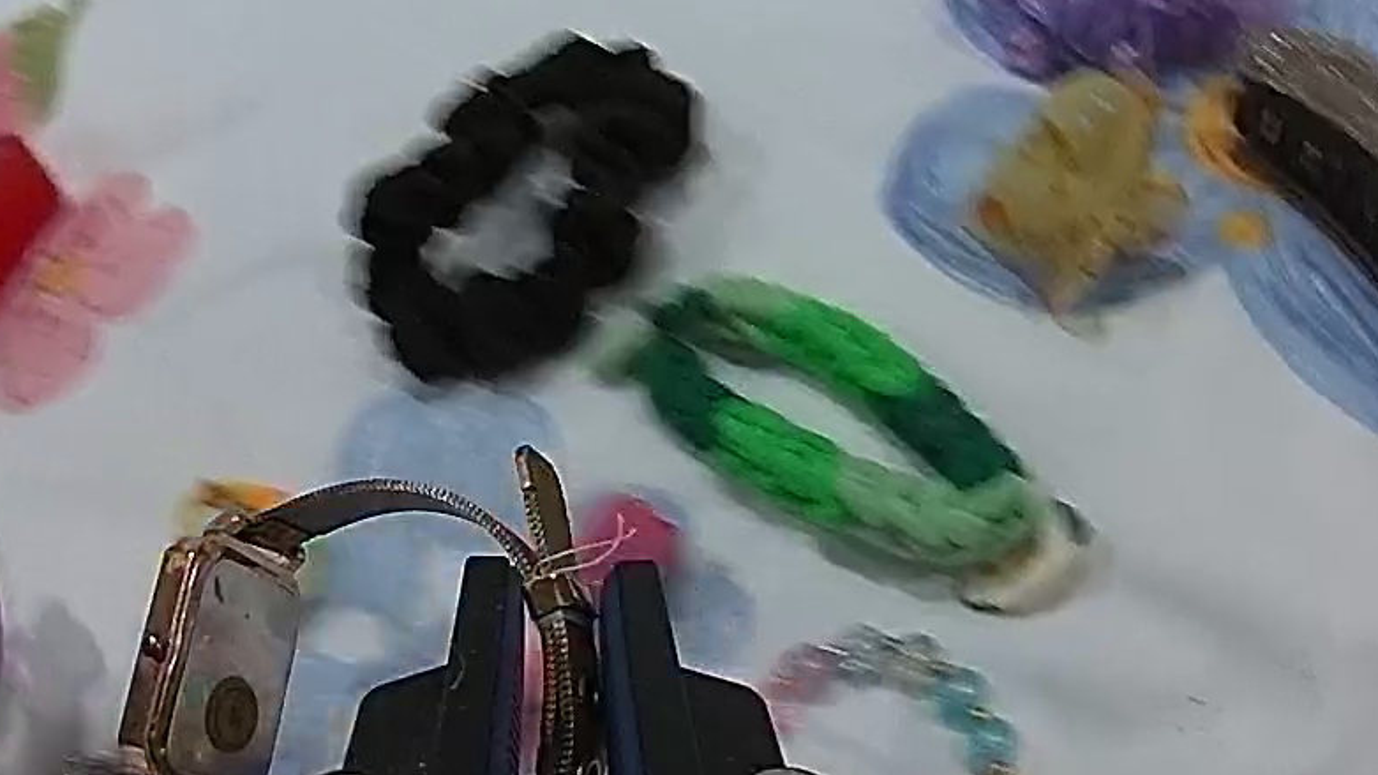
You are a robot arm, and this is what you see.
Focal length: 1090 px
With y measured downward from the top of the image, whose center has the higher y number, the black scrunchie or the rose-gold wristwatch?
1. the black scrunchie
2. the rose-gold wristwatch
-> 2.
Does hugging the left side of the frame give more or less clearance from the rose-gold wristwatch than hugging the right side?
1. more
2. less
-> 2.
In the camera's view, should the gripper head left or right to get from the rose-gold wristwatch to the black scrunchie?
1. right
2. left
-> 1.
